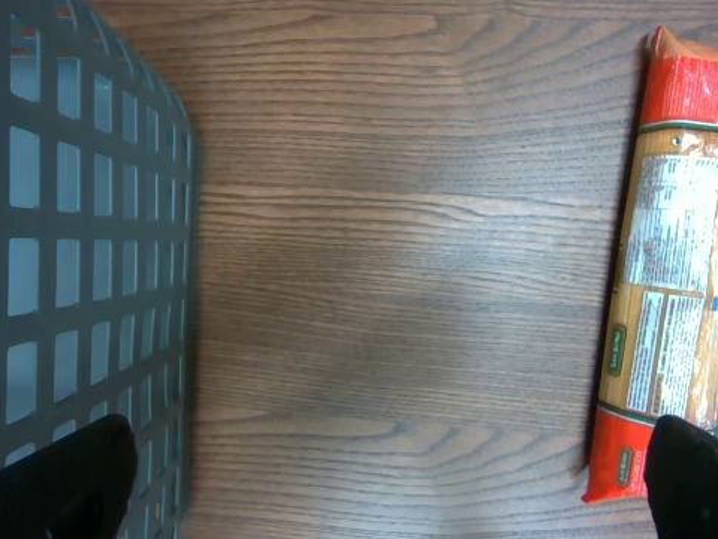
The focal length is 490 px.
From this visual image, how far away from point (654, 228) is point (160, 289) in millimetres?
303

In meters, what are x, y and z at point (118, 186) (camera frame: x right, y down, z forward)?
(-0.115, -0.040, 0.237)

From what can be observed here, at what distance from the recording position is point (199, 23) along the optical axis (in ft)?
1.157

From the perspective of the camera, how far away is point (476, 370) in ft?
1.104

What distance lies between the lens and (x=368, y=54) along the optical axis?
0.338m

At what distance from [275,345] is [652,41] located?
322 millimetres

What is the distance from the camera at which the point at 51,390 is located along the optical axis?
18.8 cm

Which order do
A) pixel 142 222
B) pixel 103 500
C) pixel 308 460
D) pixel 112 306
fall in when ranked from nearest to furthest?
1. pixel 103 500
2. pixel 112 306
3. pixel 142 222
4. pixel 308 460

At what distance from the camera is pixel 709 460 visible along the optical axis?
0.071 metres

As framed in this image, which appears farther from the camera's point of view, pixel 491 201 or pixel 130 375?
pixel 491 201

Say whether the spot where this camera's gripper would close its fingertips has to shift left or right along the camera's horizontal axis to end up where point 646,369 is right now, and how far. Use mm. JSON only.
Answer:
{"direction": "right", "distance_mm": 173}

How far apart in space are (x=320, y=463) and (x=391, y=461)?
5.1cm

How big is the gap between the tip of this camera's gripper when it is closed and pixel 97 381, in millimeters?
177

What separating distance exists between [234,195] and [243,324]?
0.093m

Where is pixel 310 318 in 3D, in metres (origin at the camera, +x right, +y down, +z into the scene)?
(-0.034, 0.035, 0.350)

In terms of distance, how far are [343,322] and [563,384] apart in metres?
0.159

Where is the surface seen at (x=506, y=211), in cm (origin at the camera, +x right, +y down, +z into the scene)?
(10.1, -4.0, 32.9)

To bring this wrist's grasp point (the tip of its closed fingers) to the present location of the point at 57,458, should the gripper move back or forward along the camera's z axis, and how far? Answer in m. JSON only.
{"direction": "back", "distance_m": 0.018}

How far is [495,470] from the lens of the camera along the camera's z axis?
1.107 ft

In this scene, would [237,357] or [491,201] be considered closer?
[491,201]

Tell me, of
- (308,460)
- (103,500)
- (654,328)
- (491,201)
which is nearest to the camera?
(103,500)

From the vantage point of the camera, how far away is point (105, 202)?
0.225 metres

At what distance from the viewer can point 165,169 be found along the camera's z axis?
29.2cm

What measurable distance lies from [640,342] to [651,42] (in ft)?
0.625

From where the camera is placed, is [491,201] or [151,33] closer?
[491,201]

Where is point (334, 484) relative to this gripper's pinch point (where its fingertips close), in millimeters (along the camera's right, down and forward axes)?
(-21, 122, 258)

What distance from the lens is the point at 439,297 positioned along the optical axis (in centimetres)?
33.8
